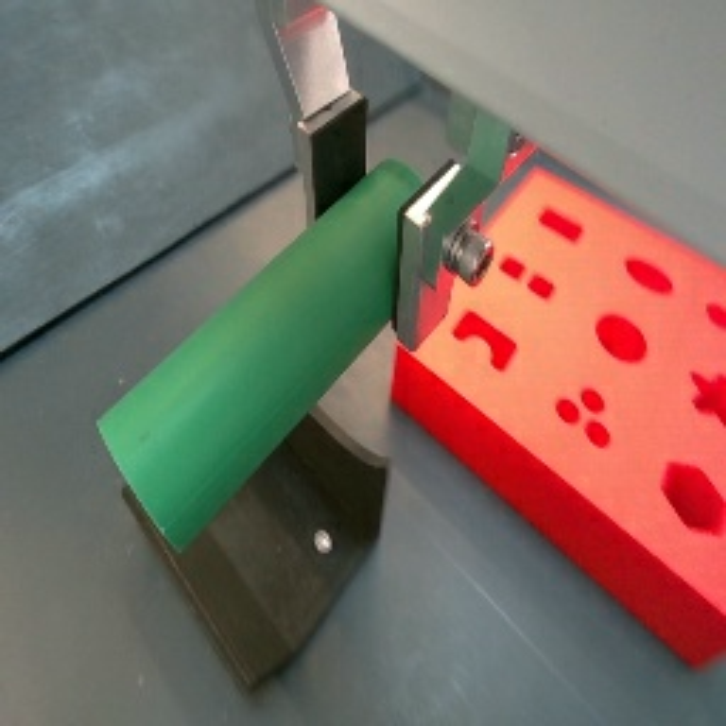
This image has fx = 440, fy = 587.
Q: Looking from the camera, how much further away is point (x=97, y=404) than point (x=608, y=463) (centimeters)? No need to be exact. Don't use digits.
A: Seven centimetres
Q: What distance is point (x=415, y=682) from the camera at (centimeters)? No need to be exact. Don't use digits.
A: Twenty-five centimetres
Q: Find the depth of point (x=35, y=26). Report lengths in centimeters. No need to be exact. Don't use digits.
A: Thirty-seven centimetres
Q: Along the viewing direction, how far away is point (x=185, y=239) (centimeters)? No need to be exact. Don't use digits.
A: Forty-three centimetres
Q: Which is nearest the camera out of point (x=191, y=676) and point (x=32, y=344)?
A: Point (x=191, y=676)
